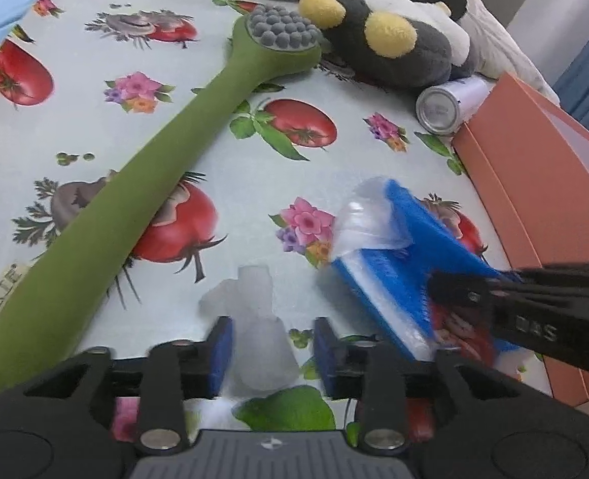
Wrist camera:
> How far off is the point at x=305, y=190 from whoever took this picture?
282 millimetres.
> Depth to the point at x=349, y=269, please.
213 millimetres.
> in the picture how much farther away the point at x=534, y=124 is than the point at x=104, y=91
58 millimetres.
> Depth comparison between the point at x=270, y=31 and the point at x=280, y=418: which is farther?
The point at x=270, y=31.
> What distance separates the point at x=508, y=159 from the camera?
355 millimetres.
